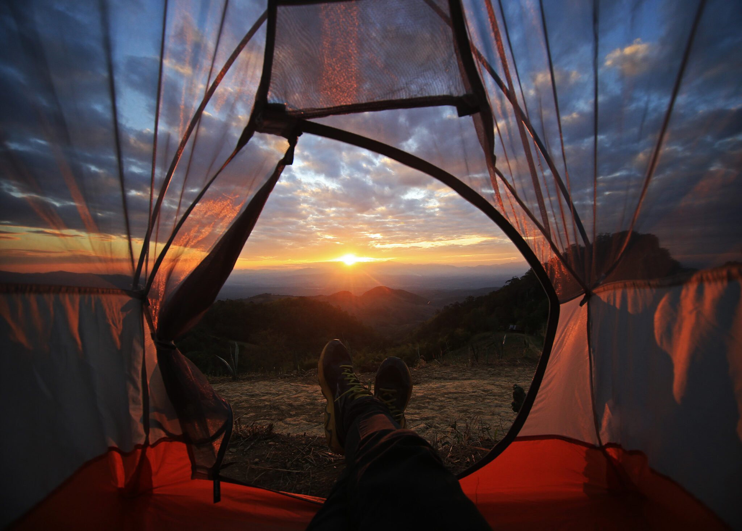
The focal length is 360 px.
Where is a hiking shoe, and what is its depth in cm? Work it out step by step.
Location: (337, 391)
Edges: (336, 339), (339, 453)
Apparent size = √((339 − 336)² + (453 − 339)²) = 114 px
Physical size ≈ 28.0 cm
Depth = focal length × physical size / apparent size = 360 × 28.0 / 114 = 88.4 cm
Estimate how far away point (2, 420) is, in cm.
44.9
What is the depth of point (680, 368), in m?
0.490
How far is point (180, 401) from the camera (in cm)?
62.7
